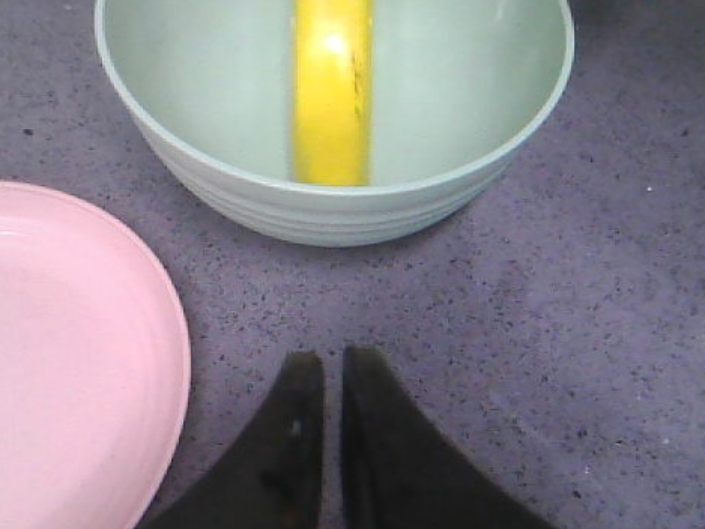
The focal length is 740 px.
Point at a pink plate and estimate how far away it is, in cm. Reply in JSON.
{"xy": [21, 349], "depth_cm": 31.0}
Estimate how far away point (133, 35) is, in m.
0.315
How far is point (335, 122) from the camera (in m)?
0.339
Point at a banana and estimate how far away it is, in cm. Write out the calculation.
Location: (332, 2)
Edges: (295, 40), (370, 41)
Size in pixels = sqrt((370 - 295)**2 + (41 - 40)**2) = 75 px
True size ~ 3.5 cm
Distance from the camera = focal length * true size / size in pixels = 740 * 3.5 / 75 = 34.5 cm
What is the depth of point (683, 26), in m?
0.459
